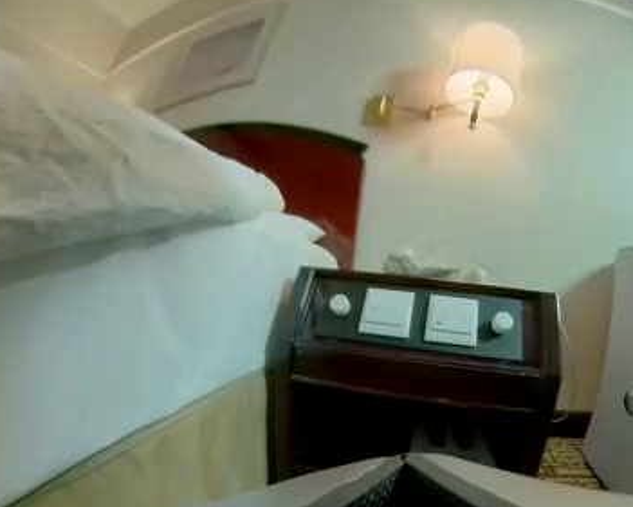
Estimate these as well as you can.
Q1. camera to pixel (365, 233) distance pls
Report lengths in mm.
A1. Approx. 1006 mm

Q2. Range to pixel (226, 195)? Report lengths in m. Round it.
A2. Approx. 0.39 m

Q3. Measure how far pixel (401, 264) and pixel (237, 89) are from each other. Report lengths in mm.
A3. Approx. 1385 mm

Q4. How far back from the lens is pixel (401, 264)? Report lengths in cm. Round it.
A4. Approx. 53 cm

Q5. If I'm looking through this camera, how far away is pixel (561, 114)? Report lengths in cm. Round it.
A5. Approx. 78 cm

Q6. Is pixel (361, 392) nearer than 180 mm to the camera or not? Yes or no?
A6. No

